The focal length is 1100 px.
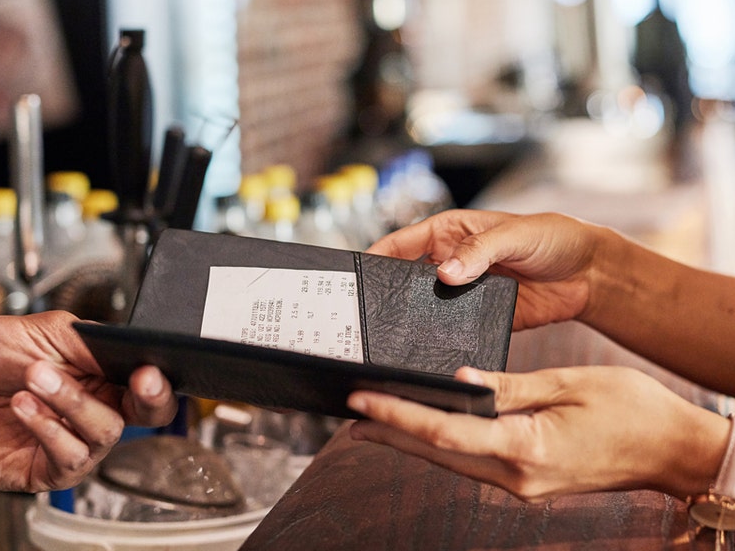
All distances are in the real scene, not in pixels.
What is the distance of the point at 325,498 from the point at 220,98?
7.96 ft

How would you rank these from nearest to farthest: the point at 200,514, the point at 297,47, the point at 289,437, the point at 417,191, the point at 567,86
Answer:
the point at 200,514 < the point at 289,437 < the point at 417,191 < the point at 297,47 < the point at 567,86

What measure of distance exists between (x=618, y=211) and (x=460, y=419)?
1.80 meters

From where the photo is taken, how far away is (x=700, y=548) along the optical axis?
0.79 meters

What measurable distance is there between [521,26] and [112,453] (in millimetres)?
7144

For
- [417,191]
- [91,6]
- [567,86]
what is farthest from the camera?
[567,86]

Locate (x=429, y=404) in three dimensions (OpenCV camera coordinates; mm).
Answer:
(43, 89, 756)

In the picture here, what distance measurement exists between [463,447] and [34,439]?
17.8 inches

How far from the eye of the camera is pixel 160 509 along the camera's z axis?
1.05 metres

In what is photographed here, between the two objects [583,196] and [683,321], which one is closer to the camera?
[683,321]

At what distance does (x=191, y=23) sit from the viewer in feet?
9.37

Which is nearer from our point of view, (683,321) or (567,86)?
(683,321)

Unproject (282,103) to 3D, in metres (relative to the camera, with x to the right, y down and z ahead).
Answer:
(-0.29, -0.58, 3.75)

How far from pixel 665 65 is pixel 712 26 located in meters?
5.76

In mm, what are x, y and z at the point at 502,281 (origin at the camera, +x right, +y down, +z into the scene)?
(114, 5, 926)

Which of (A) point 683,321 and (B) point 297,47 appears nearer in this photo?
(A) point 683,321

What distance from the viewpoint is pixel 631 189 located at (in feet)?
9.44

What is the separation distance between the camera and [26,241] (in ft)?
4.38

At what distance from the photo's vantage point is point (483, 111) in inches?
213

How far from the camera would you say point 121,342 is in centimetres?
77

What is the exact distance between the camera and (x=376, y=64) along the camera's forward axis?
4424mm

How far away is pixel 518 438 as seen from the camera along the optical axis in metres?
0.75

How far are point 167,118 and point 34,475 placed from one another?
192 cm
